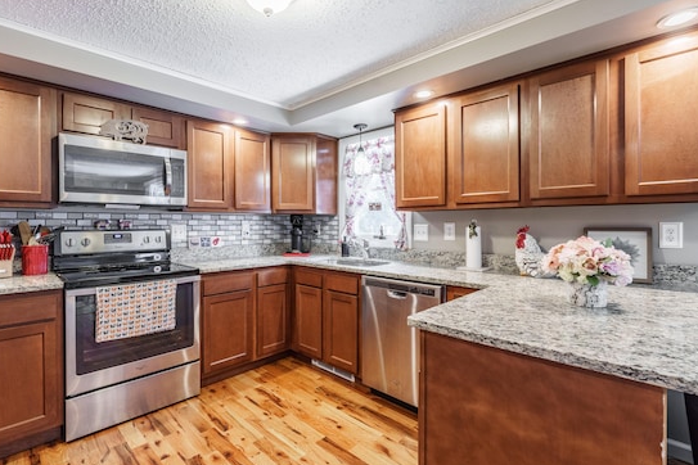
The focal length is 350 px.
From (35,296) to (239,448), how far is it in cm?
138

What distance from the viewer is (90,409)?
1999 mm

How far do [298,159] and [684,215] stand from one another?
9.04 feet

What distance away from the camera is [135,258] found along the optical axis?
2620 mm

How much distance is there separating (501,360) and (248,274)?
2169 mm

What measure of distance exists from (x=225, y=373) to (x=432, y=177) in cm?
218

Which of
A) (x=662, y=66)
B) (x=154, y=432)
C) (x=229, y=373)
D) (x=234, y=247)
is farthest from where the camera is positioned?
(x=234, y=247)

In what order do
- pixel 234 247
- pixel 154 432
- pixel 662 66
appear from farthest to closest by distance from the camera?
pixel 234 247 > pixel 154 432 > pixel 662 66

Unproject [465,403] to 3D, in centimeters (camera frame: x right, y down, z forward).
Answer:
(36, 54, 112)

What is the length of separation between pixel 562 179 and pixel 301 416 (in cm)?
210

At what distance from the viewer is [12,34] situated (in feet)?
5.77

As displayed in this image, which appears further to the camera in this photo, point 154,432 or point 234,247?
point 234,247

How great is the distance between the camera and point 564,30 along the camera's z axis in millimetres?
1702

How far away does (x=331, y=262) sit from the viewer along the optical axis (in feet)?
9.77

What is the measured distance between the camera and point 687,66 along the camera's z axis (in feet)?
5.39

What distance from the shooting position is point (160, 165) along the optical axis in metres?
2.48

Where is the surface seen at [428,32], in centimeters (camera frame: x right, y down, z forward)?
(44, -112, 199)

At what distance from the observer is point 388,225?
128 inches

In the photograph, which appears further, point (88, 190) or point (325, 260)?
point (325, 260)

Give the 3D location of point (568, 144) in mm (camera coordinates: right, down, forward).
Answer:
(1189, -478, 1963)

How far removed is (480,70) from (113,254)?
2747 millimetres

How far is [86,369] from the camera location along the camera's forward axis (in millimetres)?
1990
